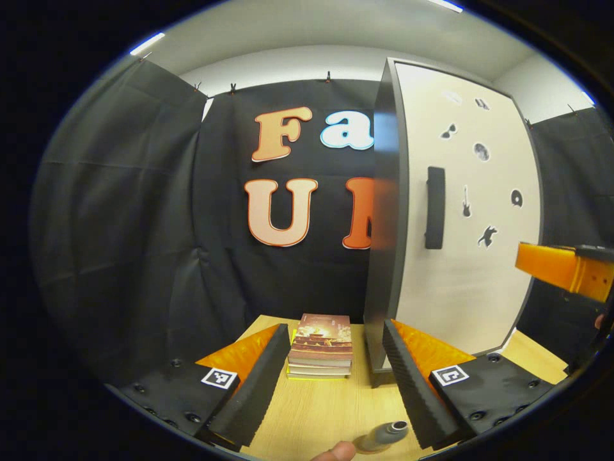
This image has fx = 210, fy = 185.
Input: Of the two, the spot at pixel (343,273) and the tall cabinet @ (468,282), which is closest to the camera?
Output: Closer: the tall cabinet @ (468,282)
Input: how far away is the black handle @ (434,207) from the camera in this shot
Output: The camera is 0.279 m from the black handle @ (434,207).
Input: What is the distance between the tall cabinet @ (468,282) and the black handle @ (434,207), measured point to point?
Output: approx 0.197 m
Input: what is distance of the spot at pixel (396,118) to the camera
Output: Estimated at 0.315 m.
